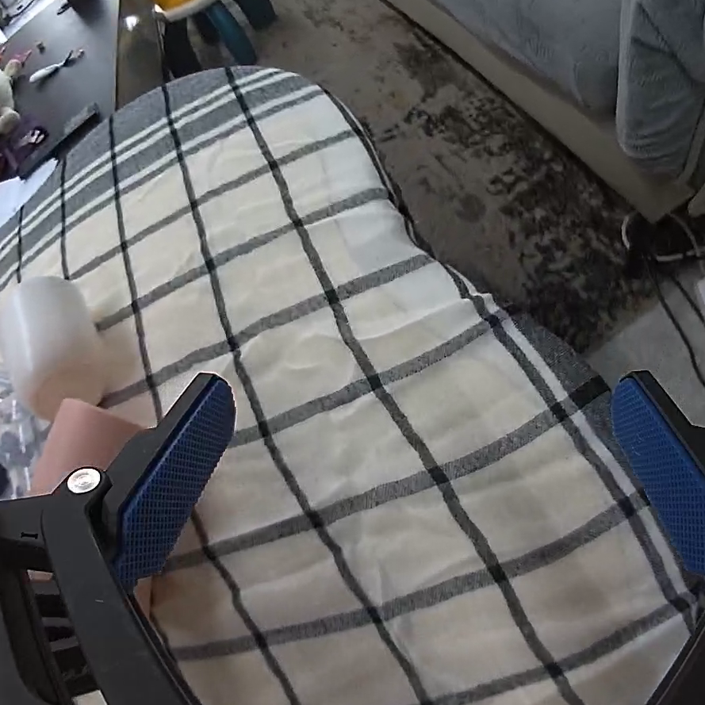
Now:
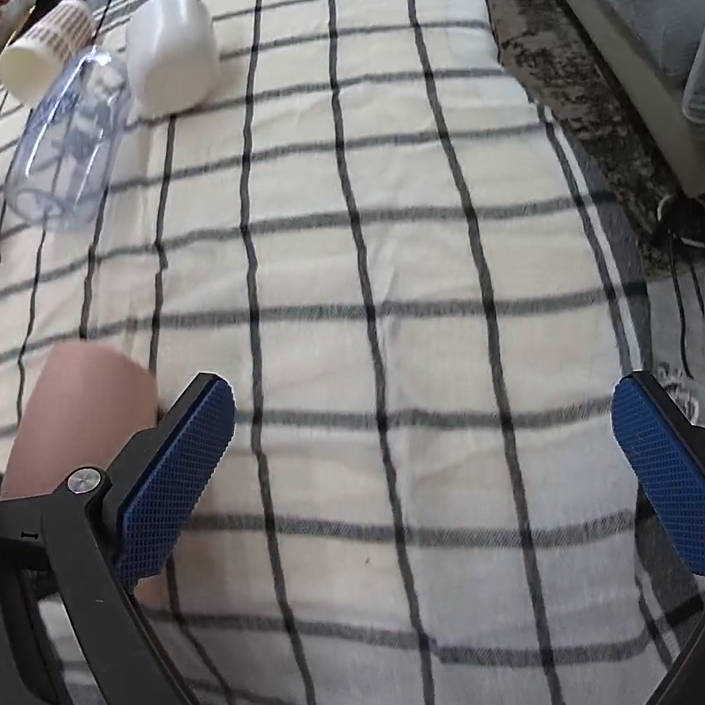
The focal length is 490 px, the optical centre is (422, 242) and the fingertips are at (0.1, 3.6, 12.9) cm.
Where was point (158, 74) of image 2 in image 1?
[44, 393]
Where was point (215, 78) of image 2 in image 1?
[105, 362]
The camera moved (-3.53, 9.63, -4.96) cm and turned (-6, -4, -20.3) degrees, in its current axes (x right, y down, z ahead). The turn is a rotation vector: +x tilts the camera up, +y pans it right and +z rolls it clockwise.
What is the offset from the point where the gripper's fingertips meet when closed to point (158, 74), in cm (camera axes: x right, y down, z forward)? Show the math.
Same point in image 1: (44, 393)
Lens distortion: too large to triangulate
Depth by eye ≈ 27.2 cm
Right of the camera ≈ -17.2 cm
Down from the camera ≈ -11.0 cm
Offset = (right, down, depth) - fingertips = (-17.2, -11.0, 27.2) - (0.1, 3.6, 12.9) = (-17.3, -14.6, 14.3) cm
Between the fingers? no
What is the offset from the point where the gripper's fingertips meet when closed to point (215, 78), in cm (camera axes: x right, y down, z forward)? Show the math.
Same point in image 1: (105, 362)
Lens distortion: too large to triangulate
Depth by eye ≈ 30.1 cm
Right of the camera ≈ -14.2 cm
Down from the camera ≈ -11.3 cm
Offset = (right, down, depth) - fingertips = (-14.2, -11.3, 30.1) - (0.1, 3.6, 12.9) = (-14.3, -14.9, 17.2) cm
Between the fingers? no
